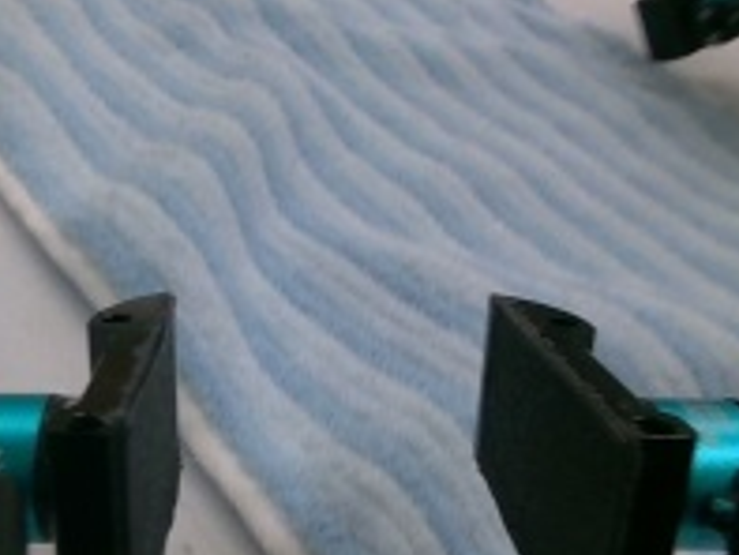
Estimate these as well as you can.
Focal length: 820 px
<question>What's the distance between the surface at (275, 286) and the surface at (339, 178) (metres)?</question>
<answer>0.052 m</answer>
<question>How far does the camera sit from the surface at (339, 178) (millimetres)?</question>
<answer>232 mm</answer>
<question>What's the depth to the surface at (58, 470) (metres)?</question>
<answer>0.068 m</answer>
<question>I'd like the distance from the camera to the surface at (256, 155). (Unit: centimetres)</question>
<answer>23.0 cm</answer>
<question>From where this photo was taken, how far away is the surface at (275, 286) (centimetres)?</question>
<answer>19.1 cm</answer>
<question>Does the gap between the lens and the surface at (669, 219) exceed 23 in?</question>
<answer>no</answer>
